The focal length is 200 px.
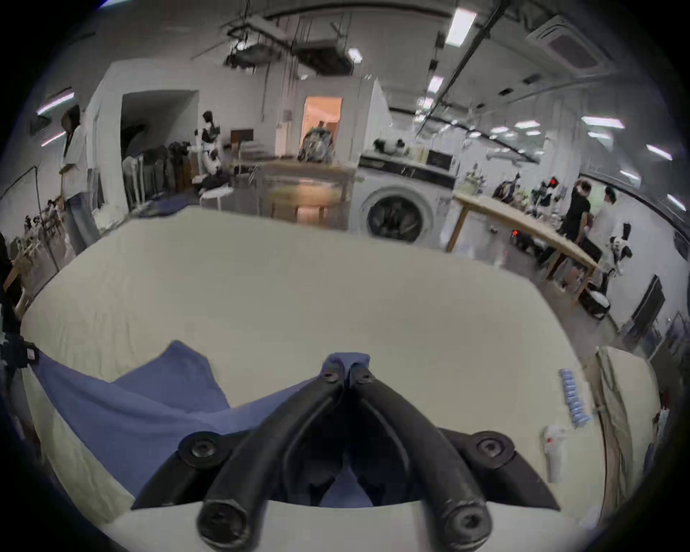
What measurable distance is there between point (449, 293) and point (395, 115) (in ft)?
26.048

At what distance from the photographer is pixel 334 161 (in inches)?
52.75

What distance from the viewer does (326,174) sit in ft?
4.058

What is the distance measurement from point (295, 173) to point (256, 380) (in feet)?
4.363

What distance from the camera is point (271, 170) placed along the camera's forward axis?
1.282 m

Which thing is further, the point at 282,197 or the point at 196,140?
the point at 196,140

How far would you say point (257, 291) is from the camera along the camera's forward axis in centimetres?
44.1

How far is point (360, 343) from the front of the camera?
0.367 meters

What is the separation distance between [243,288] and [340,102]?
20.960ft

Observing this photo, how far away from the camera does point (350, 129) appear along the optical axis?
4.811 meters

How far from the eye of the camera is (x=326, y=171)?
3.958 ft

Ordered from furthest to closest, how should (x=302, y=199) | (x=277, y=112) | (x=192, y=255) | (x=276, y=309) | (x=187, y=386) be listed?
(x=277, y=112)
(x=302, y=199)
(x=192, y=255)
(x=276, y=309)
(x=187, y=386)

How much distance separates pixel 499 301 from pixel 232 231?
949 millimetres

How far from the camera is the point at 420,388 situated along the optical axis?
0.298 meters

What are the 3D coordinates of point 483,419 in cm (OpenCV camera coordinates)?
(24.0, 24.9, 24.1)

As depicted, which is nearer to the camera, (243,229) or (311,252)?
(311,252)

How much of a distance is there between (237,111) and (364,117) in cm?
344.3

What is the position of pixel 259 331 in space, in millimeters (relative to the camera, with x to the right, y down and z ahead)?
(-161, 105, 356)

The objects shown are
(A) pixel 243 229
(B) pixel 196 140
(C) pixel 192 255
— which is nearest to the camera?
(C) pixel 192 255

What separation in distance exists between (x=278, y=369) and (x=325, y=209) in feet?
4.504

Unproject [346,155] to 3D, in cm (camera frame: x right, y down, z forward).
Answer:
(3.7, -348.2, 523.1)

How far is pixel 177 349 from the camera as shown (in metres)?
0.270

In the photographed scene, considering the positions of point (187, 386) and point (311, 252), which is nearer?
point (187, 386)
